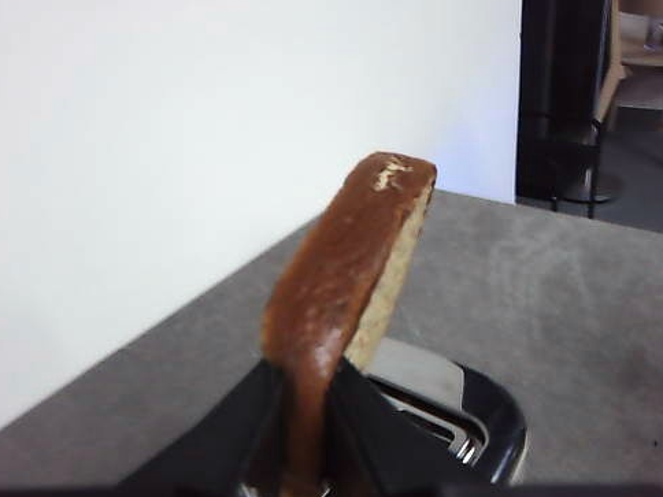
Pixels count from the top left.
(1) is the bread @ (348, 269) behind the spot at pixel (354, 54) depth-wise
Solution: nope
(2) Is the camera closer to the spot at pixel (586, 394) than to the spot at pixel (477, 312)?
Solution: yep
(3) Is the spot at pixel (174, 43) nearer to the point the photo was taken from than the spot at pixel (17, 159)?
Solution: nope
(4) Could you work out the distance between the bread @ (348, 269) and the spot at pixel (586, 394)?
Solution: 55.9 cm or so.
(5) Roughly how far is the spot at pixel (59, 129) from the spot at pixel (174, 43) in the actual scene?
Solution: Around 16.8 cm, point to point.
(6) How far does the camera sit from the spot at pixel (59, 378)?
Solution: About 68.2 cm.
